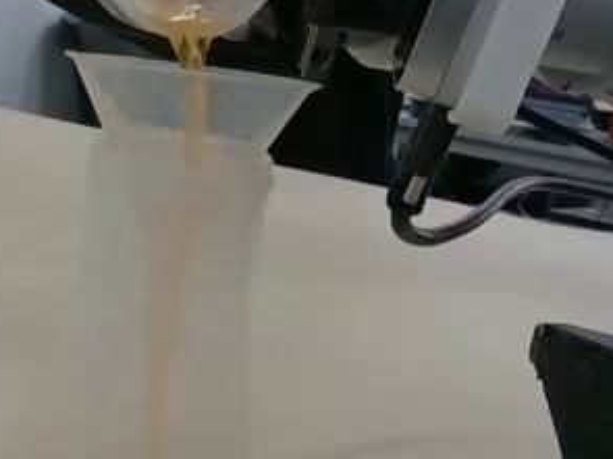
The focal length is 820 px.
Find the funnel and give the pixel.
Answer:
[183,102]

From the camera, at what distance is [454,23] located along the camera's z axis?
21.4 cm

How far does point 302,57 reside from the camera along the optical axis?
8.66 inches

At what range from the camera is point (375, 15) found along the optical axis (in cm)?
21.3

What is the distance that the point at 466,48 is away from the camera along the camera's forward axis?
21.5cm

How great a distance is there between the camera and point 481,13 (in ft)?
0.692

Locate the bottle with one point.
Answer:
(163,335)

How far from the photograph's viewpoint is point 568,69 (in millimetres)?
274
